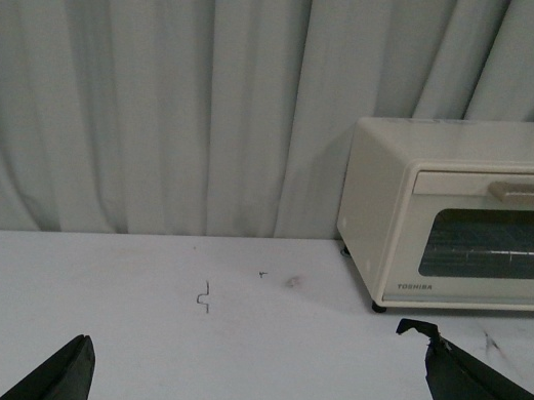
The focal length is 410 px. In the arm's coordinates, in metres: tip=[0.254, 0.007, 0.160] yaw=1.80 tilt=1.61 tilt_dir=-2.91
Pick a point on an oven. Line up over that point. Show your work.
Oven: at (446, 220)
Spot straight below the gripper: below the image
Error right in the image ~ 0.241 m
Error up in the image ~ 0.314 m
Image right, in the arm's axes = (cos(yaw), sin(yaw)) = (cos(1.80), sin(1.80)) = (-0.227, 0.974)
Image up, in the arm's axes = (-sin(yaw), cos(yaw)) = (-0.974, -0.227)
Move = error right * image right + error up * image up = 0.241 * (-0.227, 0.974) + 0.314 * (-0.974, -0.227) = (-0.361, 0.163) m
Goal = tip + move = (0.254, 0.007) + (-0.361, 0.163) = (-0.107, 0.170) m
Distance to move = sqrt((-0.361)**2 + 0.163**2) = 0.396 m
Lined up already (within 0.02 m)? 0.396 >= 0.02, so no
